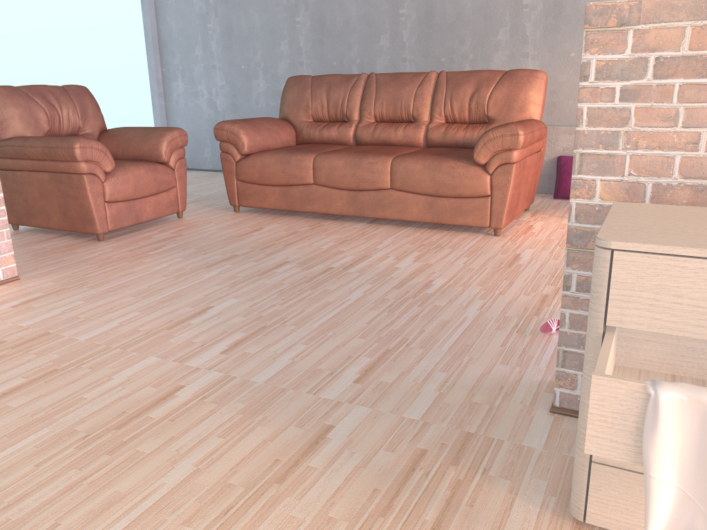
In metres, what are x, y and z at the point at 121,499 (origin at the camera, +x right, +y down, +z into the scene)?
(-0.52, 0.53, 1.38)

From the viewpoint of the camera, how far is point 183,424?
5.52 feet

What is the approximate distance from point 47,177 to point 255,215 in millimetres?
1344

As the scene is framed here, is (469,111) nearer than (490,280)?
No

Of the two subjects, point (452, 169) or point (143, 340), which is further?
point (452, 169)

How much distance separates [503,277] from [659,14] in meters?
1.65

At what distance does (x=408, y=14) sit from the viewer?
5.25 metres

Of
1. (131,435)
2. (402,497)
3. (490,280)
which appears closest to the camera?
(402,497)

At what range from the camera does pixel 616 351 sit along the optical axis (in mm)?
1270

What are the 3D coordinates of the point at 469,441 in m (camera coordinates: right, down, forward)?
(0.30, 0.45, 1.57)

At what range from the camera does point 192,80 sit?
6.47 metres

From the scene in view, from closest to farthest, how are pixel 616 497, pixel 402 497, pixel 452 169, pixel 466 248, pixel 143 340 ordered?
pixel 616 497, pixel 402 497, pixel 143 340, pixel 466 248, pixel 452 169

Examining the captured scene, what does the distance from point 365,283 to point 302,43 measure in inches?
145

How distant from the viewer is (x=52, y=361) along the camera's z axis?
2082 millimetres

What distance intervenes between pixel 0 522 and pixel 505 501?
3.58 ft

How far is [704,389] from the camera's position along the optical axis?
0.89 meters

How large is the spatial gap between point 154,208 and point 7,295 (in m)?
1.40

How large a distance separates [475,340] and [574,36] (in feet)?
11.4

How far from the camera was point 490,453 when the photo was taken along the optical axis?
152cm

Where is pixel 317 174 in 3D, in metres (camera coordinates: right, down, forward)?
(-0.24, -0.60, 4.05)

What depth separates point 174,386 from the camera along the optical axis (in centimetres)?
189

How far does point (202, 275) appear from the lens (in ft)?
9.84

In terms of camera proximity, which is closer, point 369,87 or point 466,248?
point 466,248
